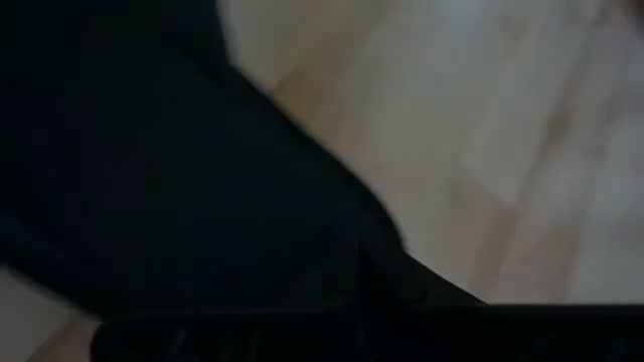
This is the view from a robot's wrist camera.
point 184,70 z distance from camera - 12.8 cm.
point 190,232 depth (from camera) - 11.1 cm.
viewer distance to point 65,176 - 10.1 cm.
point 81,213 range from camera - 10.0 cm.
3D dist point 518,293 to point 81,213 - 19.3 cm.
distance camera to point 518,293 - 16.6 cm.
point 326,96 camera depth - 15.1 cm.
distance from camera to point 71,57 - 11.1 cm.
